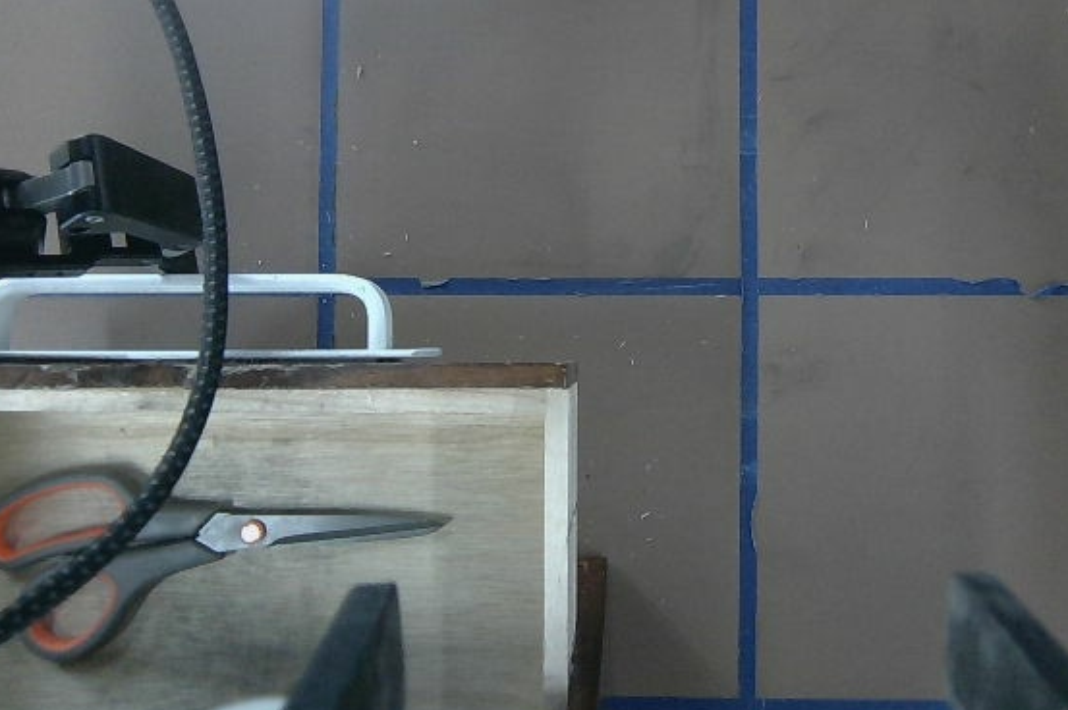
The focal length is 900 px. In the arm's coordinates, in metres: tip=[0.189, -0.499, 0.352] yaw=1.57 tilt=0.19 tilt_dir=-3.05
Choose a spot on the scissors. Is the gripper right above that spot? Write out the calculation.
Scissors: at (58, 514)
Going straight down, the gripper lands at: (640, 431)
Error right in the picture ≈ -0.251 m
Error up in the picture ≈ -0.020 m
Picture right, in the arm's axes = (cos(yaw), sin(yaw)) = (cos(1.57), sin(1.57)) = (0.001, 1.000)
Picture up, in the arm's axes = (-sin(yaw), cos(yaw)) = (-1.000, 0.001)
Move = error right × picture right + error up × picture up = -0.251 × (0.001, 1.000) + (-0.020) × (-1.000, 0.001) = (0.020, -0.251) m
New position = tip + move = (0.189, -0.499) + (0.020, -0.251) = (0.209, -0.750) m
Length of the move = √(0.020² + (-0.251)²) = 0.252 m
Lined up (within 0.02 m)? 0.252 ≥ 0.02, so no
